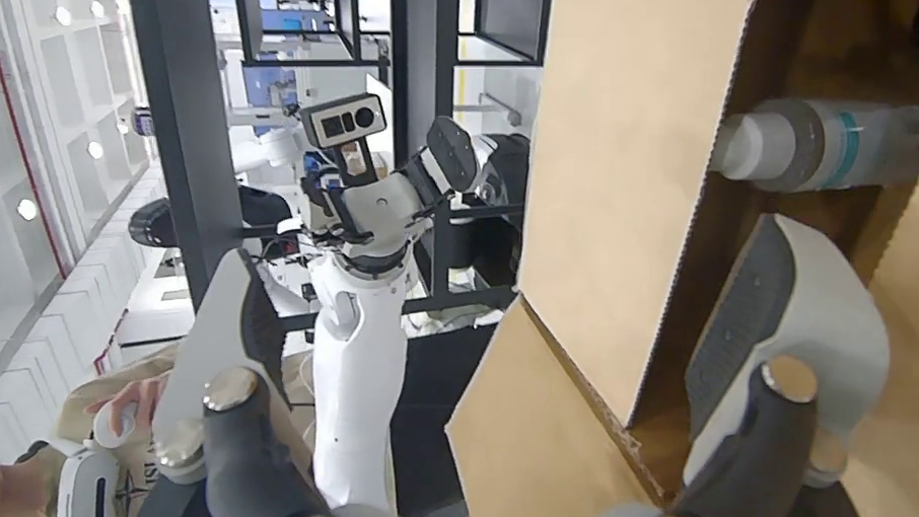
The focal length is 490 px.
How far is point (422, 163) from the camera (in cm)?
39.0
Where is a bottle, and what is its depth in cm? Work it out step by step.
Location: (792, 145)
Edge pixels: (825, 100), (825, 189)
Span in the image = 189 - 100 = 89 px
Actual span ≈ 3.5 cm
Distance from the camera = focal length * actual span / span in the image = 490 * 3.5 / 89 = 19.3 cm
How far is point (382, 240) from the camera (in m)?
0.404
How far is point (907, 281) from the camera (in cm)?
9.8
